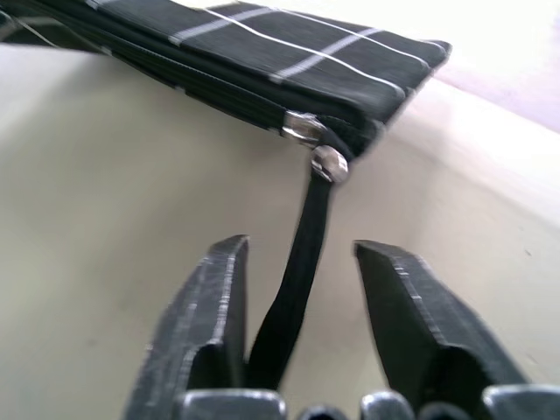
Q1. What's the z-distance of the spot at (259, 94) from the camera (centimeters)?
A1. about 10.2 centimeters

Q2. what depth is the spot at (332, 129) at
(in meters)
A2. about 0.094 meters

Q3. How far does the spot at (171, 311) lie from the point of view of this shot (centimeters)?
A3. about 6.2 centimeters

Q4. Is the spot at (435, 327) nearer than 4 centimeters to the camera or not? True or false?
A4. false

